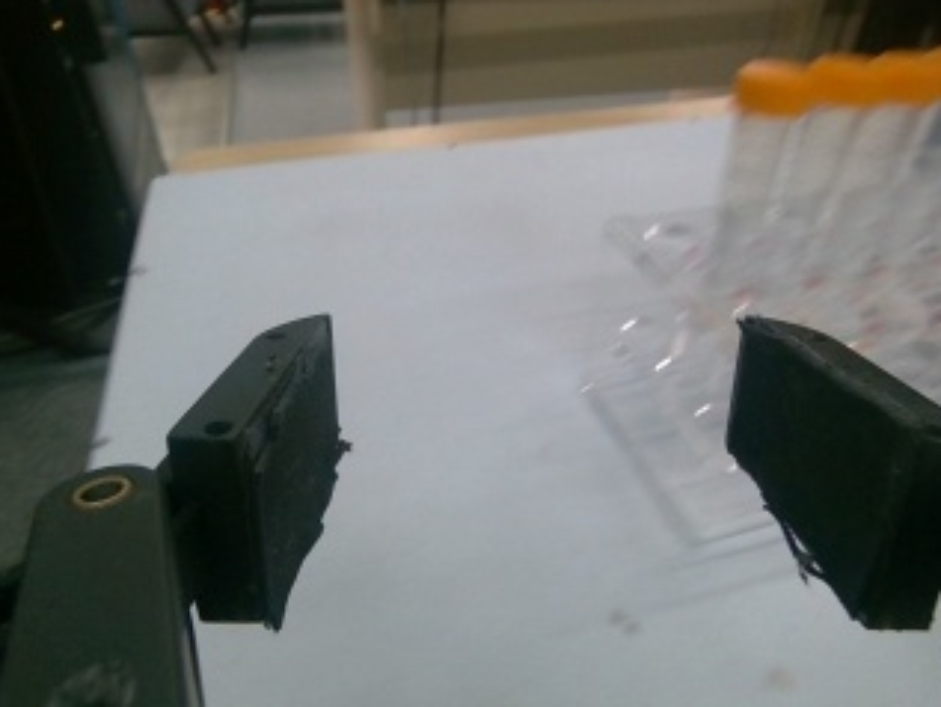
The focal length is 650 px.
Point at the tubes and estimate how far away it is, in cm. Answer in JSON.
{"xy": [900, 75], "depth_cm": 19.1}
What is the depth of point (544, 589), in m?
0.187
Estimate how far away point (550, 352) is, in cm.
27.7
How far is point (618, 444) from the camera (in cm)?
23.4
